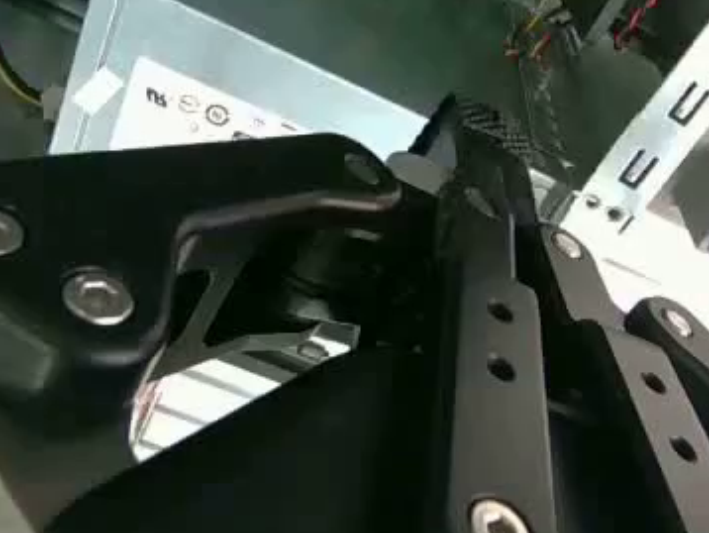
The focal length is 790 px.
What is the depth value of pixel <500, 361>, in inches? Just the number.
3.4
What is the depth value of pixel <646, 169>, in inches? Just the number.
7.9
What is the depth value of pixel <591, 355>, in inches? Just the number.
3.8
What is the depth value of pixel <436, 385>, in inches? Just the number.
3.1
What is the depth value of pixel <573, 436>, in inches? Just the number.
3.6
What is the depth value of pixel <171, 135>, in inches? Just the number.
8.9
